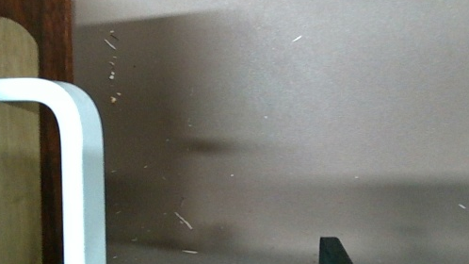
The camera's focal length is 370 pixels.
Which way should you move, and how far in each direction, so you point directly at the handle? -> left by 40 millimetres, up by 69 millimetres
